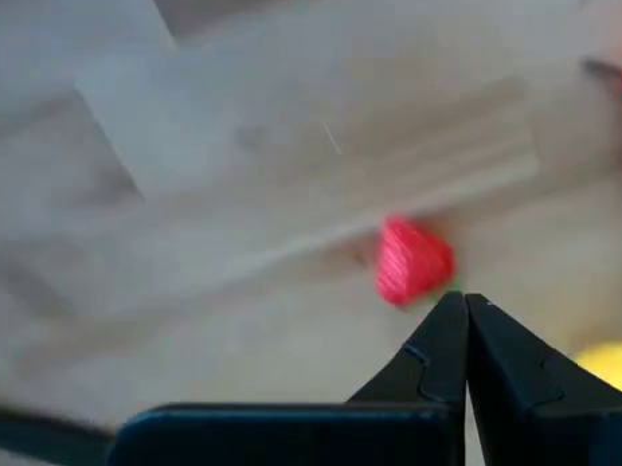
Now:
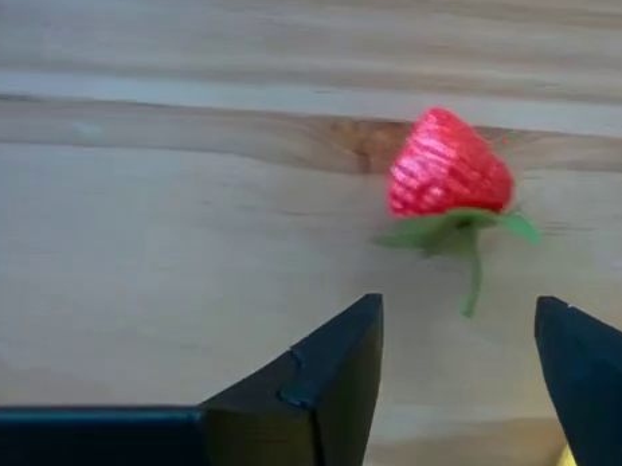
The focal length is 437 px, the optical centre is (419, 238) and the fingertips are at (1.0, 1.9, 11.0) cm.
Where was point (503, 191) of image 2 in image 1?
[447, 264]
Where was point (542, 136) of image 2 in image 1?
[469, 201]
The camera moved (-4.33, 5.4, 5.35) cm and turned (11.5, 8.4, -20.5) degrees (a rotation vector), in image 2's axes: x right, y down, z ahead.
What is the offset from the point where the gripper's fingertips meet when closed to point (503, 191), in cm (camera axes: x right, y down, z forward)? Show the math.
Same point in image 1: (447, 264)
Lens distortion: small
Without the rotation = (447, 264) rotated by (-11.5, -8.4, 20.5) degrees = (357, 350)
Parallax in y = 350 - 191 = 159 px
Pixels from centre = 350 - 238 = 112 px
Depth = (focal length * move down - pixels from centre * move ahead) / parallax = (437 * 5.4 - 112 * 5.35) / 159 = (2359.8 - 599.2) / 159 = 1760.6 / 159 = 11.1 cm
Right of the camera = (x - centre x) * depth / focal length = (503 - 419) * 11.1 / 437 = 2.1 cm
Down from the camera = (y - centre y) * depth / focal length = (191 - 238) * 11.1 / 437 = -1.2 cm
Offset = (right, down, depth) - fingertips = (2.1, -1.2, 11.1) - (1.0, 1.9, 11.0) = (1.1, -3.1, 0.1) cm
Between the fingers? no
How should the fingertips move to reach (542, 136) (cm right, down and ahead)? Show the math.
Same point in image 1: (469, 201)
Lens distortion: small
Without the rotation = (469, 201) rotated by (-11.5, -8.4, 20.5) degrees = (400, 296)
Parallax in y = 296 - 136 = 160 px
Pixels from centre = 296 - 238 = 58 px
Depth = (focal length * move down - pixels from centre * move ahead) / parallax = (437 * 5.4 - 58 * 5.35) / 160 = (2359.8 - 310.3) / 160 = 2049.5 / 160 = 12.8 cm
Right of the camera = (x - centre x) * depth / focal length = (542 - 419) * 12.8 / 437 = 3.6 cm
Down from the camera = (y - centre y) * depth / focal length = (136 - 238) * 12.8 / 437 = -3.0 cm
Offset = (right, down, depth) - fingertips = (3.6, -3.0, 12.8) - (1.0, 1.9, 11.0) = (2.6, -4.9, 1.8) cm
Between the fingers? no
